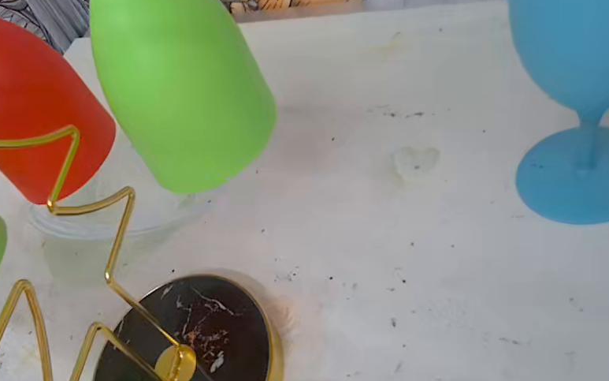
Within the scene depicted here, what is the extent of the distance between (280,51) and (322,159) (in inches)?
6.61

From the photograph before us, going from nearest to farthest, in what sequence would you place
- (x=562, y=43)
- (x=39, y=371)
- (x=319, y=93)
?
(x=562, y=43), (x=39, y=371), (x=319, y=93)

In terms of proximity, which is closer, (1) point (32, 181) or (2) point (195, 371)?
(1) point (32, 181)

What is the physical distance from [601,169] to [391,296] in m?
0.150

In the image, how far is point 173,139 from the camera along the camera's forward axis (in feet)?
0.881

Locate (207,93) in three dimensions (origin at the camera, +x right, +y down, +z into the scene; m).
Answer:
(-0.050, -0.043, 0.261)

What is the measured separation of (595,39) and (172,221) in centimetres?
34.2

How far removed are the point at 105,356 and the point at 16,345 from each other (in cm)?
13.8

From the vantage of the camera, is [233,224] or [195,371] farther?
[233,224]

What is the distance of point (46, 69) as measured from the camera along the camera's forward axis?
308mm

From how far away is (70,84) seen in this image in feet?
1.051

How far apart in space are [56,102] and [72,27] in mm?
621

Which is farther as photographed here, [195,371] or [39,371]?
[39,371]

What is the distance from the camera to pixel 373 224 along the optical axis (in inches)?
16.66

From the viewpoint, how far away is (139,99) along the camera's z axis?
10.04 inches

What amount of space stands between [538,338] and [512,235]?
0.232 ft

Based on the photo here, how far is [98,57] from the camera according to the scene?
0.254m

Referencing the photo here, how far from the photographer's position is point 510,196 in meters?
0.405

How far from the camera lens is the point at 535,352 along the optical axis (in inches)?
13.13

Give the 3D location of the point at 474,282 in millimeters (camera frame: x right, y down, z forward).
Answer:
(105, 59, 371)

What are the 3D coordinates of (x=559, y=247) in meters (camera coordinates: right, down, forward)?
(0.152, 0.037, 0.371)

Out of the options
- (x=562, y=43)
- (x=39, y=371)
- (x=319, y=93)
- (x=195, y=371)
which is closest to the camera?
(x=562, y=43)

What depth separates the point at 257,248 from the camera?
444 millimetres
